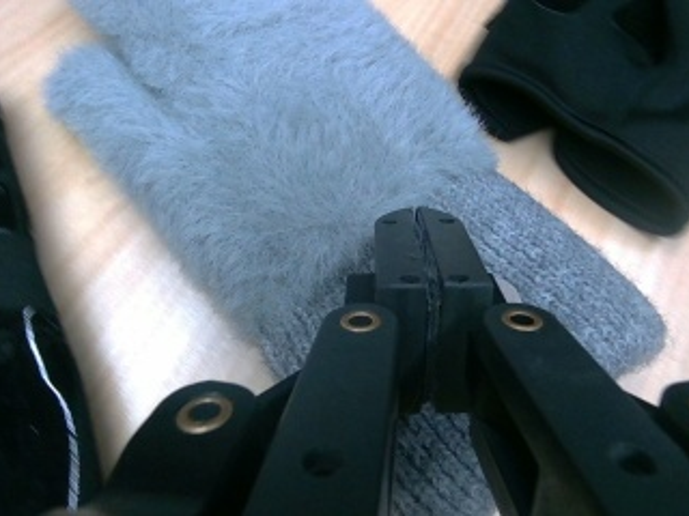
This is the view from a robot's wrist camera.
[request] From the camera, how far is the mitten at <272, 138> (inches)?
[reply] 5.6 in
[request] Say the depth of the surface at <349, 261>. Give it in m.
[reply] 0.124 m
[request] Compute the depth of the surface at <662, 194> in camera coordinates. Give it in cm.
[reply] 12.9 cm
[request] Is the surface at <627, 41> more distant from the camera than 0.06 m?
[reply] yes
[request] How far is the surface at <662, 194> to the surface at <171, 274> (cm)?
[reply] 14.4 cm
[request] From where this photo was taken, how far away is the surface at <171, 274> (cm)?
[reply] 13.6 cm
